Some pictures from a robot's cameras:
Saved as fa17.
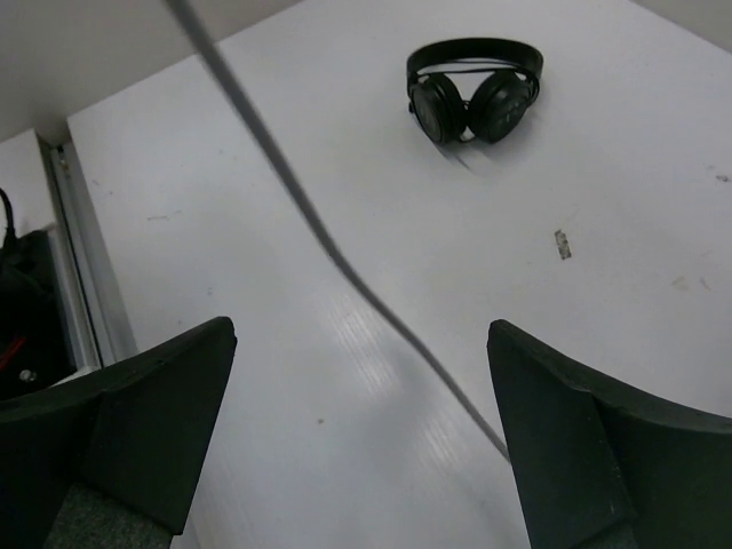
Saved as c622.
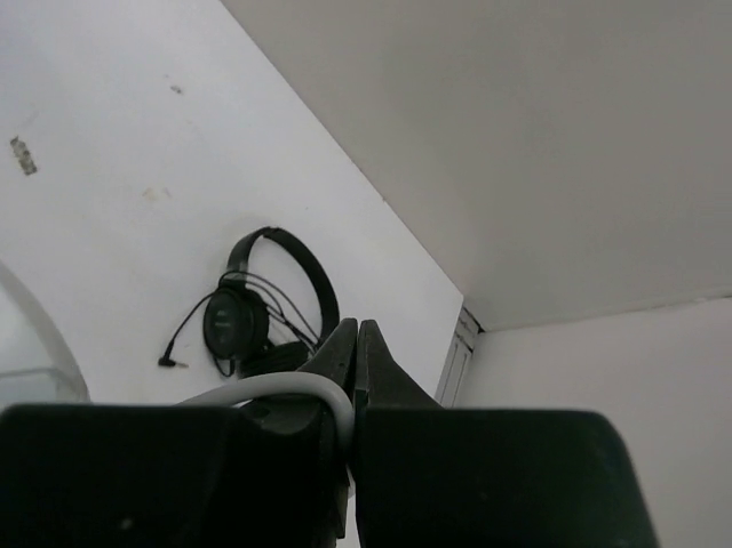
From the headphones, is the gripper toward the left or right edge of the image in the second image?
right

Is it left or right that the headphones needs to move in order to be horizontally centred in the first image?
left

